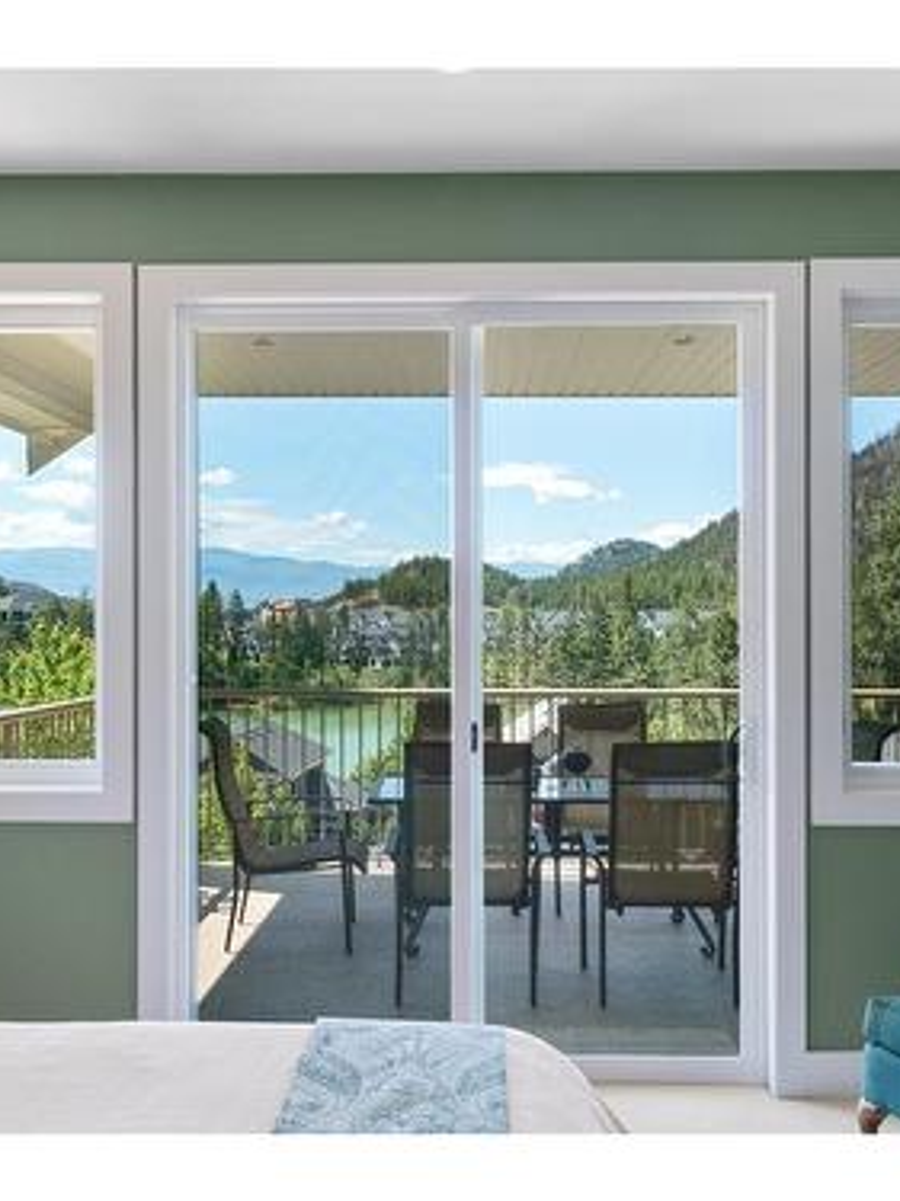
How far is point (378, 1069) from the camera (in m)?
1.586
